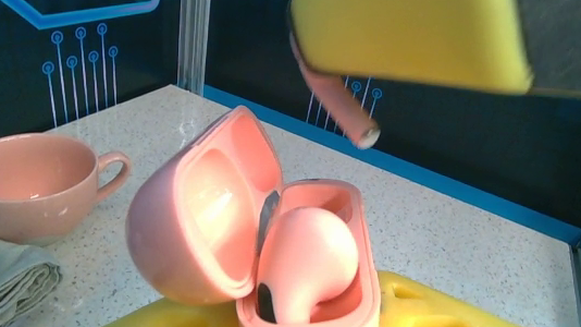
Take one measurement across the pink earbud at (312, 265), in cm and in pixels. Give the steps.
Actual size ≈ 1.4 cm
Edges: (258, 265), (357, 265)
Size in the image = 357 - 258 = 99 px
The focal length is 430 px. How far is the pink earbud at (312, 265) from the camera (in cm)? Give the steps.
Distance from the camera = focal length * actual size / size in the image = 430 * 1.4 / 99 = 6.1 cm
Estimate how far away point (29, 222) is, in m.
0.373
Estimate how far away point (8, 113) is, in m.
0.542
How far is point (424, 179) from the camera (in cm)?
67.9
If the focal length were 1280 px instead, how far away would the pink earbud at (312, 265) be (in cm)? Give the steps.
Distance from the camera = focal length * actual size / size in the image = 1280 * 1.4 / 99 = 18.1 cm
